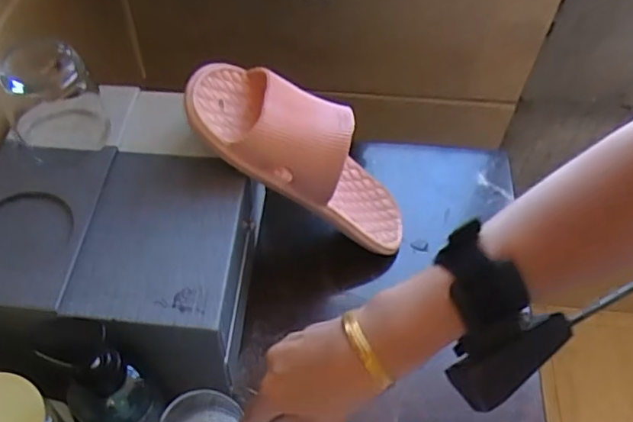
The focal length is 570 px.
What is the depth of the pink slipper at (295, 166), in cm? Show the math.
Edges: (187, 80), (401, 213)
Real size parallel to the image plane ≈ 23.0 cm
Size in the image = √((401 − 187)² + (213 − 80)²) = 252 px
Distance = focal length × real size ÷ size in the image = 570 × 23.0 ÷ 252 = 52.0 cm
